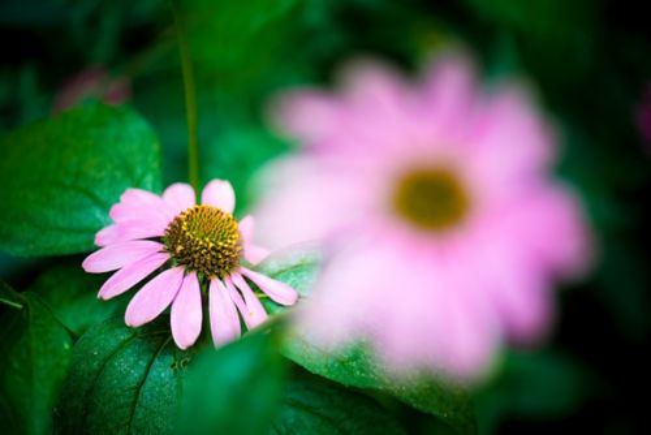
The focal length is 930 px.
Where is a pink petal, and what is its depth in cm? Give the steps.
Location: (119, 255)
Opposite edges: (82, 266), (160, 244)
Apparent span = sqrt((160 - 82)**2 + (266 - 244)**2) = 81 px
Physical span ~ 2.7 cm
Distance = focal length * physical span / apparent span = 930 * 2.7 / 81 = 31.0 cm
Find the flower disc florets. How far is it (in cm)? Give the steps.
Location: (431, 198)
Opposite edges: (395, 190), (468, 207)
Apparent span = sqrt((468 - 395)**2 + (207 - 190)**2) = 75 px
Physical span ~ 2.0 cm
Distance = focal length * physical span / apparent span = 930 * 2.0 / 75 = 24.8 cm
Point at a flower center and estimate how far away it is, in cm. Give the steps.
Location: (205, 241)
Opposite edges: (169, 223), (238, 258)
Apparent span = sqrt((238 - 169)**2 + (258 - 223)**2) = 77 px
Physical span ~ 2.8 cm
Distance = focal length * physical span / apparent span = 930 * 2.8 / 77 = 33.8 cm
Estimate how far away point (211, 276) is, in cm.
32.3
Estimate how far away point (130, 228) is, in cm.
31.8
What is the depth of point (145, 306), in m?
0.30
